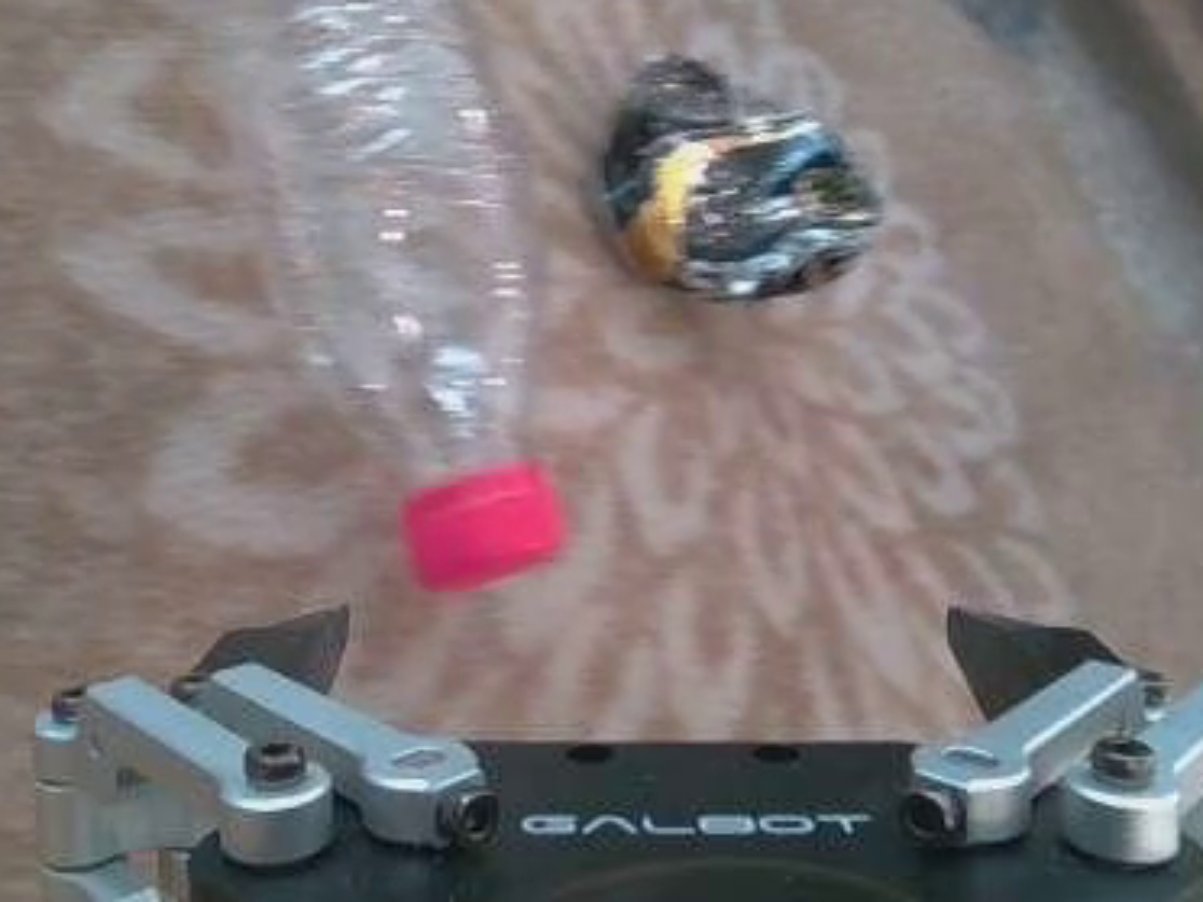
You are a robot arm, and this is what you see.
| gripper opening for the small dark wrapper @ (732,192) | 8.7 centimetres |
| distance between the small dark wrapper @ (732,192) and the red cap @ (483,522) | 18.7 centimetres |
